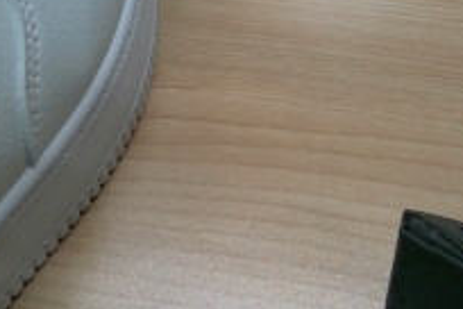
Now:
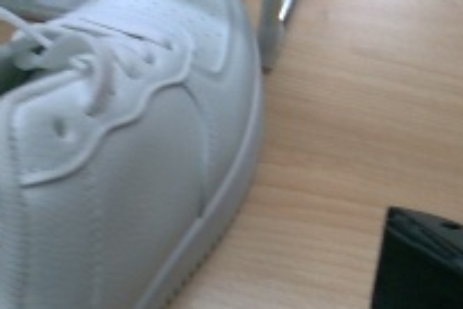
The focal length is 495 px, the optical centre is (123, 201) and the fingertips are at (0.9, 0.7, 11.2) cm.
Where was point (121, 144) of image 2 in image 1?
out of view
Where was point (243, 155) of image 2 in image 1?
[109, 70]
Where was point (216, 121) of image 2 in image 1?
[43, 12]
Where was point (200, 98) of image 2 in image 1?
out of view
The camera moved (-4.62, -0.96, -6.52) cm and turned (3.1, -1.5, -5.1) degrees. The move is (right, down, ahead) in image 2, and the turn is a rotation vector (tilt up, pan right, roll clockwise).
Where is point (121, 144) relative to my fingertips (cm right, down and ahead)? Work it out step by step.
Match in image 1: out of view, so can't triangulate
Estimated depth: about 14.0 cm
Right of the camera = (x - centre x) * depth / focal length = (121 - 123) * 14.0 / 495 = -0.1 cm
Down from the camera = (y - centre y) * depth / focal length = (144 - 201) * 14.0 / 495 = -1.6 cm
From the fingertips = (right, down, depth) - fingertips = (-0.1, -1.6, 14.0) - (0.9, 0.7, 11.2) = (-1.0, -2.3, 2.8) cm
Is that point where the fingertips would close? no
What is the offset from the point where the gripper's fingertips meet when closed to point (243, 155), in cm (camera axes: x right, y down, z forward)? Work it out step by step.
Match in image 1: (109, 70)
Lens distortion: small
Without the rotation = (109, 70) rotated by (-3.1, 1.5, 5.1) degrees = (132, 98)
Parallax in x = 132 - 243 = -111 px
Pixels from centre = 132 - 123 = 9 px
Depth = (focal length * move right - pixels from centre * move ahead) / parallax = (495 * (-4.62) - 9 * (-6.52)) / (-111) = (-2286.9 - (-58.68)) / (-111) = -2228.22 / (-111) = 20.1 cm
Right of the camera = (x - centre x) * depth / focal length = (243 - 123) * 20.1 / 495 = 4.9 cm
Down from the camera = (y - centre y) * depth / focal length = (155 - 201) * 20.1 / 495 = -1.9 cm
From the fingertips = (right, down, depth) - fingertips = (4.9, -1.9, 20.1) - (0.9, 0.7, 11.2) = (4.0, -2.6, 8.9) cm
Is that point where the fingertips would close? no
